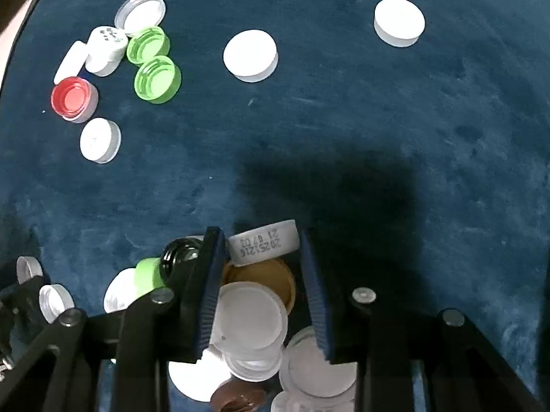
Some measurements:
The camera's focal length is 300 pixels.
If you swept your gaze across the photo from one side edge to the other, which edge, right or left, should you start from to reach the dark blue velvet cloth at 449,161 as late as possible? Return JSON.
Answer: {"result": "left"}
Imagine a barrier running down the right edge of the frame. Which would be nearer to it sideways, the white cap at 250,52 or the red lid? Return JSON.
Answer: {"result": "the white cap"}
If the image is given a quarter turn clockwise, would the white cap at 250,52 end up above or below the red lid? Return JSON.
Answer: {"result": "below"}
